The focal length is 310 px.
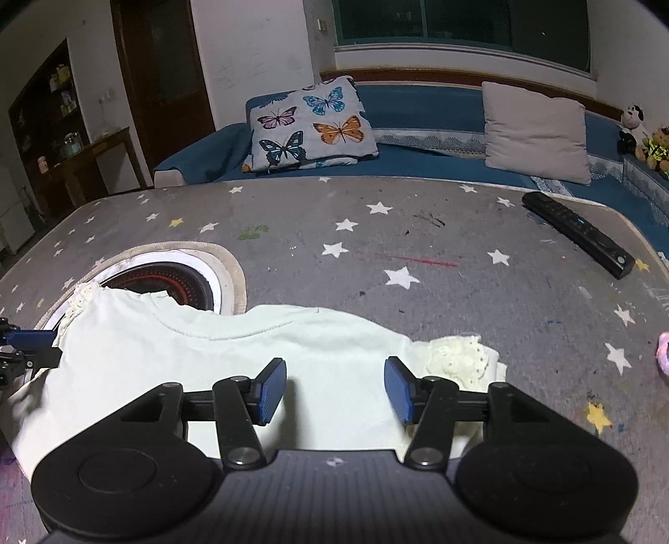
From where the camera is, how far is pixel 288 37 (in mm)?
1399

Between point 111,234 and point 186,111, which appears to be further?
point 186,111

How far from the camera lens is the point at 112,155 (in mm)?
2202

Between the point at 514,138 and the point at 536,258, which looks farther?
the point at 514,138

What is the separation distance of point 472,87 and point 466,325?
1.708 m

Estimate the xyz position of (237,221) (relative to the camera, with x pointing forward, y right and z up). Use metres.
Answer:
(0.368, -0.120, 0.085)

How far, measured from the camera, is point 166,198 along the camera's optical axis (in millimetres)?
489

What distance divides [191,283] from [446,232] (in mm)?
263

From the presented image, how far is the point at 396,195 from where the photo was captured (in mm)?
372

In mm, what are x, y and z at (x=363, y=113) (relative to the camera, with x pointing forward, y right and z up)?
(1392, 149, 894)

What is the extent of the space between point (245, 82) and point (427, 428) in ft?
7.173

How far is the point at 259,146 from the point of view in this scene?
139.7 cm

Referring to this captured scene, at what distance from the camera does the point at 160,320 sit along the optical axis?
9.56 inches

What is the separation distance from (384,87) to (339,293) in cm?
160.1

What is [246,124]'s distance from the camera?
1.662m

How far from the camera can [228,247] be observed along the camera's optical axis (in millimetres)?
321

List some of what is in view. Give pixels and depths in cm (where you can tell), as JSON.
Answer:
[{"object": "butterfly cushion", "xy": [311, 121], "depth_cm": 137.2}, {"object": "pink ring", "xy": [662, 356]}, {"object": "grey cushion", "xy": [537, 132], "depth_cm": 114.3}, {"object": "black remote control", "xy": [576, 232], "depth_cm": 25.9}, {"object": "shirt", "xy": [208, 359], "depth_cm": 20.6}]

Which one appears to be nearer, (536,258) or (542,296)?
(542,296)
